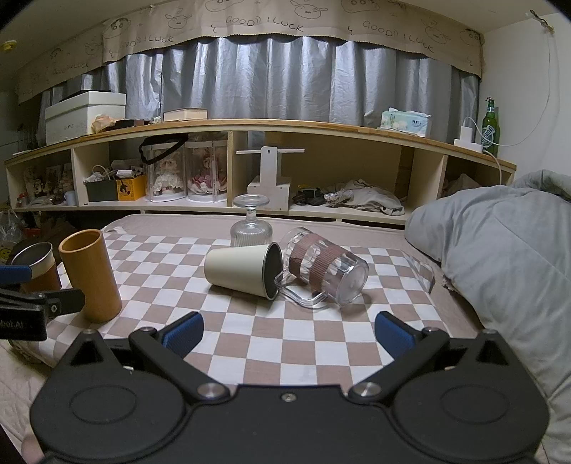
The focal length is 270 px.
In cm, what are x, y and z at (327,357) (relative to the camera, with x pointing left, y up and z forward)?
(-4.3, -12.8, 29.5)

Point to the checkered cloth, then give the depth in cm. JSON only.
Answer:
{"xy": [286, 343], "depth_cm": 31.3}

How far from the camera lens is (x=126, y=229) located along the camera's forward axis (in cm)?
65.2

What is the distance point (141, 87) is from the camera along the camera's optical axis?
2.988 ft

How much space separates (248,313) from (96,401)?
0.322 meters

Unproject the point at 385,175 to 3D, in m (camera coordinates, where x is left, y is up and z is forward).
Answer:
(-0.385, 0.298, 1.020)

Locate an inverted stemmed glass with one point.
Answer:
[251,225]

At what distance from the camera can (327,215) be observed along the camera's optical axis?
2.760ft

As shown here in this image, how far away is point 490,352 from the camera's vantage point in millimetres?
68

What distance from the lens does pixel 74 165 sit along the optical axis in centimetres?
76.6

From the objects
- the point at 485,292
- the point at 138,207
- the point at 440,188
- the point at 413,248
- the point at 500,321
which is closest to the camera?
the point at 500,321

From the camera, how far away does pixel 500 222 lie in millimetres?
460

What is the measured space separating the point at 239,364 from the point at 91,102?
1.046m

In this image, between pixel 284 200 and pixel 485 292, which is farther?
pixel 284 200

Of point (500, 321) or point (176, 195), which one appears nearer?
point (500, 321)

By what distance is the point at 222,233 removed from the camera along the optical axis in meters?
0.640

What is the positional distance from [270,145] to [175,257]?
2.148 feet

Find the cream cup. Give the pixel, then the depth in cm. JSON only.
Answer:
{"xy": [243, 270], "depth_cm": 35.8}

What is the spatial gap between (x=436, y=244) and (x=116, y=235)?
812 millimetres

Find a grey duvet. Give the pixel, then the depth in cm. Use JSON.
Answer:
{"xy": [500, 250], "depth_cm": 41.8}

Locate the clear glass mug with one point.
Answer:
(327, 271)

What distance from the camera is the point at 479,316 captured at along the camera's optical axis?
16.77 inches
